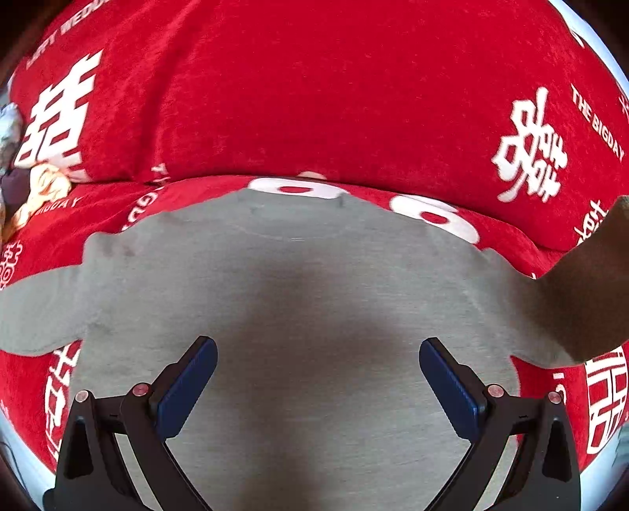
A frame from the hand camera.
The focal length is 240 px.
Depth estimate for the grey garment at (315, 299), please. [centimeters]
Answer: It's about 20.6 centimetres away.
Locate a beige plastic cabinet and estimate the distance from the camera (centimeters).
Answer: The camera can't see the beige plastic cabinet from here.
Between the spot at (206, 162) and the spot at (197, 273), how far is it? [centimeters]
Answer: I'd say 19.4 centimetres.
